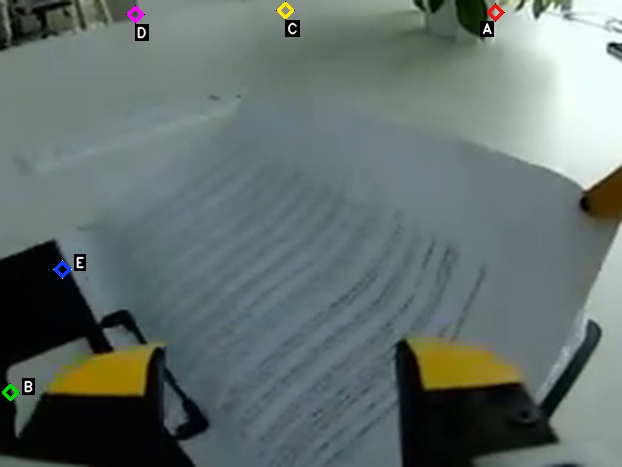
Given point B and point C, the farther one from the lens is point C.
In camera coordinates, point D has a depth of 2477mm.
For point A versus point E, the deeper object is point A.
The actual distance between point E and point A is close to 790mm.
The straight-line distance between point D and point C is 1948mm.
